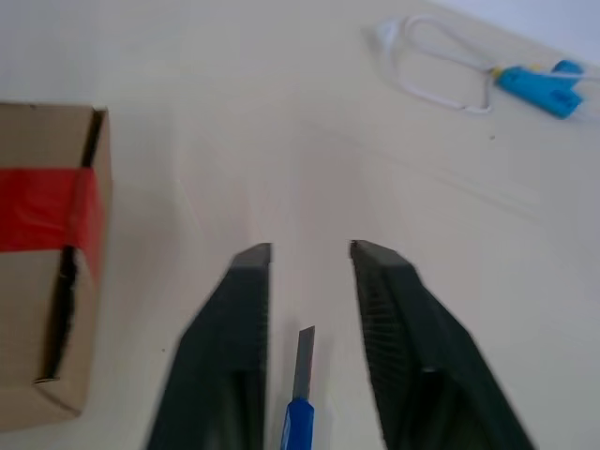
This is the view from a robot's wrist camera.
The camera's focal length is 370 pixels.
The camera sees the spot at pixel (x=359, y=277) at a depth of 9 centimetres.
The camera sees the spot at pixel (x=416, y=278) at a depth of 7 centimetres.
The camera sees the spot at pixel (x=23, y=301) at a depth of 14 centimetres.
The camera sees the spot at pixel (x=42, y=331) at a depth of 13 centimetres.
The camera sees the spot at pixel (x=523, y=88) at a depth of 44 centimetres.
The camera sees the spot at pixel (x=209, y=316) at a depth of 7 centimetres.
